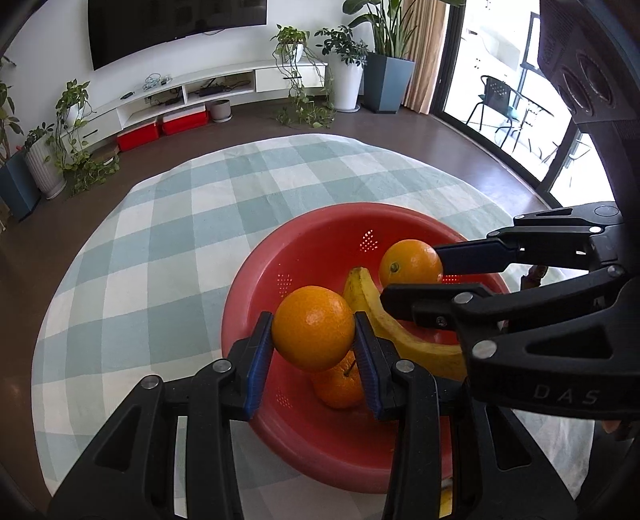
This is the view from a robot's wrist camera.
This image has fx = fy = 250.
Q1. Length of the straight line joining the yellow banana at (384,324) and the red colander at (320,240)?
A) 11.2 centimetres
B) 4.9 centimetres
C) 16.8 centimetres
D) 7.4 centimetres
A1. D

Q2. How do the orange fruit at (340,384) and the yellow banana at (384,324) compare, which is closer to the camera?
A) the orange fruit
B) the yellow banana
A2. A

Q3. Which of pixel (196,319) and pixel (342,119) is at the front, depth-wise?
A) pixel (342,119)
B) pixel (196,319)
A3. B

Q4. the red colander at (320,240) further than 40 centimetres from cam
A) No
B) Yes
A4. A

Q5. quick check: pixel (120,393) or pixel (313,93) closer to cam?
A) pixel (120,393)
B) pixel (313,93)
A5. A

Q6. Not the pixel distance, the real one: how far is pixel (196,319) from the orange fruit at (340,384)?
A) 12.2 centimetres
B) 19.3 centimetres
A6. A

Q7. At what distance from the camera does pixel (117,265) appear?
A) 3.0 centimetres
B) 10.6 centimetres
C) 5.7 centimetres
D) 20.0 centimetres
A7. D

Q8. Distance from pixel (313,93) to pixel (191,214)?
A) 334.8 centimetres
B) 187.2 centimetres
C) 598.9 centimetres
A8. B

